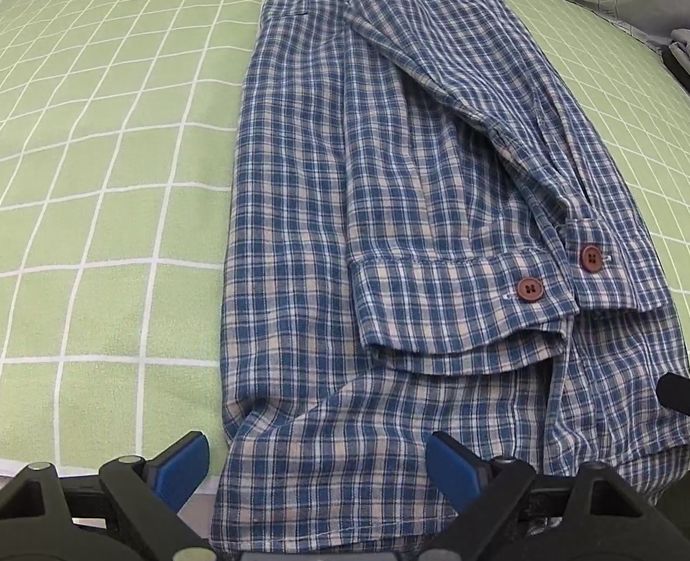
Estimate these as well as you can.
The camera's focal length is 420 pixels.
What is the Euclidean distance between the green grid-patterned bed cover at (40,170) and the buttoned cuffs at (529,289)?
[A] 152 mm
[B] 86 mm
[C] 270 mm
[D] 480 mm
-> [C]
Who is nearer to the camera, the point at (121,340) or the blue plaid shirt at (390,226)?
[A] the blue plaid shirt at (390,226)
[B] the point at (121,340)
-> [B]
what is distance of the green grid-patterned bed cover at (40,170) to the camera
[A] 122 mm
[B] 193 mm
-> [B]
